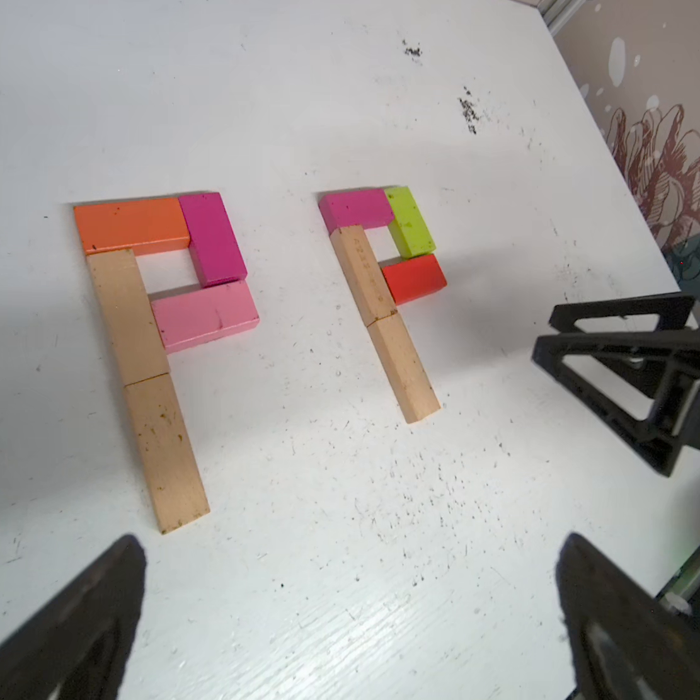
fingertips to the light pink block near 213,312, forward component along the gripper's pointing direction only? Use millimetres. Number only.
174
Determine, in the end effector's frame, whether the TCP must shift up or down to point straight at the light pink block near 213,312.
down
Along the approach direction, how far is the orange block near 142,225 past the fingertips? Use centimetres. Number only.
19.5
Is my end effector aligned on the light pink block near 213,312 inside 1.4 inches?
Nope.
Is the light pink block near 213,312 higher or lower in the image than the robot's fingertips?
Higher.
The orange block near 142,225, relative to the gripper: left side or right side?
left
